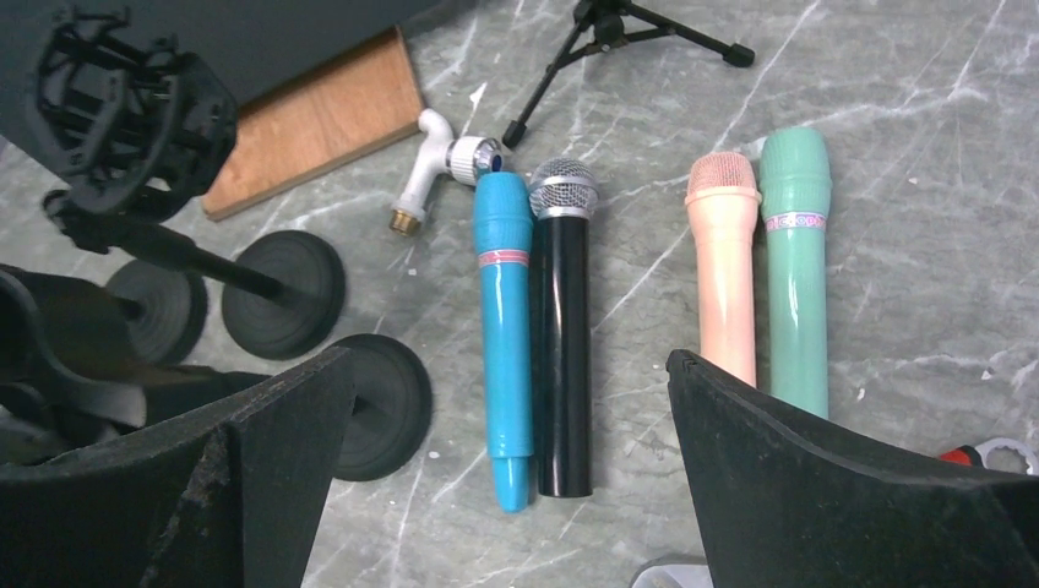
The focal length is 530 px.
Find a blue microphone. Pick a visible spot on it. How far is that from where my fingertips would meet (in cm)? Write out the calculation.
Where the fingertips would meet: pixel (508, 358), depth ≈ 14.9 cm
Blue microphone: pixel (502, 219), depth ≈ 37.6 cm
Forward = object depth - fingertip depth = 37.6 - 14.9 = 22.7 cm
Right of the fingertips ≈ -1.3 cm
Down from the fingertips ≈ -6.9 cm
Distance = √(forward² + right² + down²) = √(22.7² + (-1.3)² + (-6.9)²) = 23.8 cm
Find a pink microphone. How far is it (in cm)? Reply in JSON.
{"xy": [723, 201], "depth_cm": 34.2}
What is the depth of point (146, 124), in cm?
23.6
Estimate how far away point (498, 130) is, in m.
0.442
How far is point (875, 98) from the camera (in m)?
0.381
